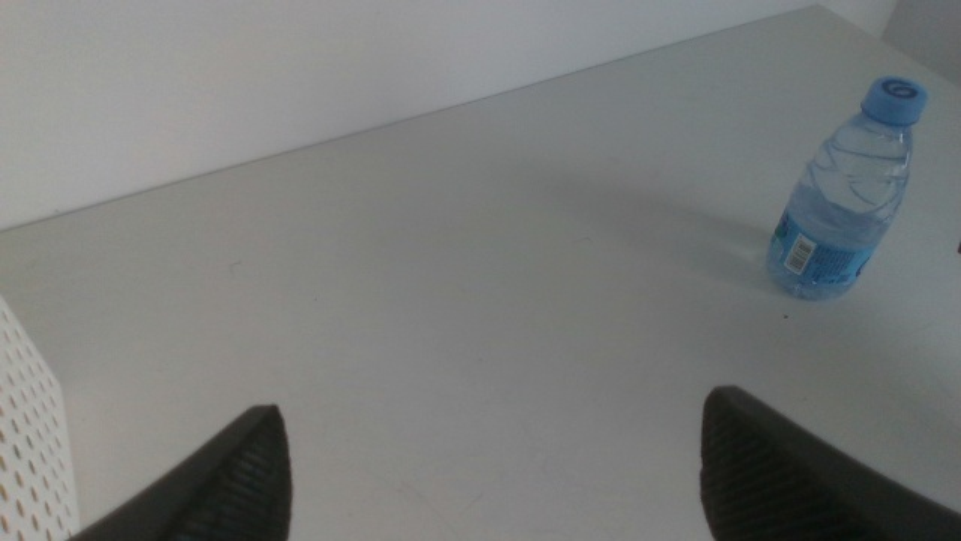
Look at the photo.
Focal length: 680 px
- Should a hand pushing the bottle at (849, 188) toward the gripper rest on its left side, camera's view?
Options: no | yes
- no
- From which side should air be blown at the bottle at (849, 188) to move it toward the photo's middle, right or left?
Options: right | left
- right
